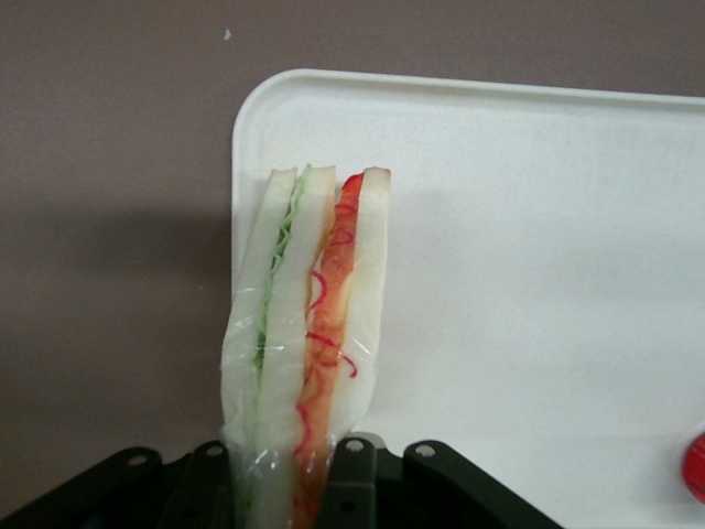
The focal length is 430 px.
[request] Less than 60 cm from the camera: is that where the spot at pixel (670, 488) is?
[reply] yes
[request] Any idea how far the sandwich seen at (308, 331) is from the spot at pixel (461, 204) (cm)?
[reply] 13 cm
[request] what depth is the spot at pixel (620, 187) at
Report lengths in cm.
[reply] 23 cm
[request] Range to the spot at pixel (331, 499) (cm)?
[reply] 9 cm
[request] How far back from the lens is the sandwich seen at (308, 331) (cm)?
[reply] 12 cm
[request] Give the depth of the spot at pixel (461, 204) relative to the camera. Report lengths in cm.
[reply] 22 cm
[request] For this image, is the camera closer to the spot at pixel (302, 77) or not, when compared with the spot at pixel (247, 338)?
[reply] no
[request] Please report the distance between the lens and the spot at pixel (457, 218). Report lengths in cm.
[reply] 23 cm
